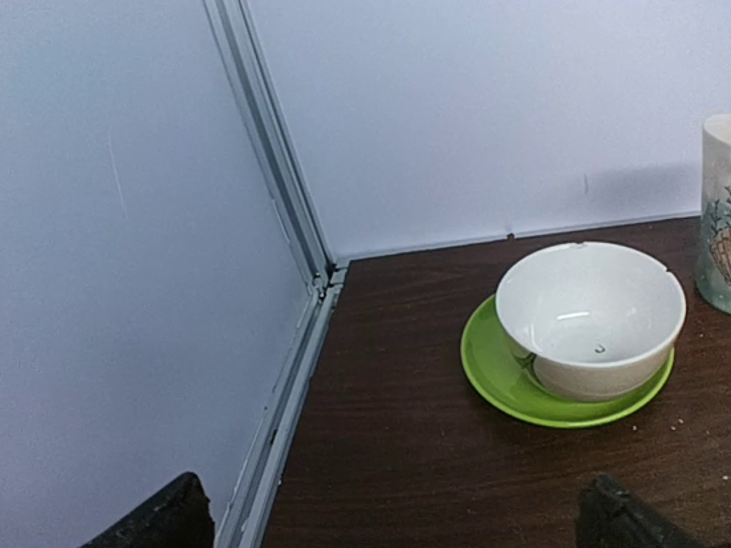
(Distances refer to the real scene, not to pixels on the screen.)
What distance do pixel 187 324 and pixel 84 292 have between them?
0.09 metres

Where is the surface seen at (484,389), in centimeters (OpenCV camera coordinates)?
(7.6, 7.4, 27.2)

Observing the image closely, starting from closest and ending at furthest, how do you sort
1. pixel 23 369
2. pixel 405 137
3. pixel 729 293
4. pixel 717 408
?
pixel 23 369
pixel 717 408
pixel 729 293
pixel 405 137

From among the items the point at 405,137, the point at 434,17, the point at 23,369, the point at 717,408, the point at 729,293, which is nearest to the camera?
the point at 23,369

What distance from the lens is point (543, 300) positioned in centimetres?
28.8

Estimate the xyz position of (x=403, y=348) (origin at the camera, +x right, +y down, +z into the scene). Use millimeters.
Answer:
(31, 60, 354)

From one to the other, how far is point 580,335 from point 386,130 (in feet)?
0.91

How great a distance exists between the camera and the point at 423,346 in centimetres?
34.8

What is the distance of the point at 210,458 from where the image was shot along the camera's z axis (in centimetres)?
29.2

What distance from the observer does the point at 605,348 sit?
269 mm

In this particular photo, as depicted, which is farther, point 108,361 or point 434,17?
point 434,17

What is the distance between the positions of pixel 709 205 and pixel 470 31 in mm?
262

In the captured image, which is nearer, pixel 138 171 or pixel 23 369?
pixel 23 369

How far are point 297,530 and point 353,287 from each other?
0.839 ft

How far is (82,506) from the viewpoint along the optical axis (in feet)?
0.59

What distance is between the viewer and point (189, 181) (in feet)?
1.06

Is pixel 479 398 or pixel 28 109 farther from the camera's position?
pixel 479 398

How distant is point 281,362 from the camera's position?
42.1 centimetres

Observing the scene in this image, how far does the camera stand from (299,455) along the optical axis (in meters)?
0.29

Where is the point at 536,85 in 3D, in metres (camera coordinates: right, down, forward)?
(0.165, -0.184, 0.387)

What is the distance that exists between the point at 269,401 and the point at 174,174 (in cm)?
20.3

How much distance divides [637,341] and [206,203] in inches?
13.15

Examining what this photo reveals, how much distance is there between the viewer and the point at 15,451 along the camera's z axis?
0.15m
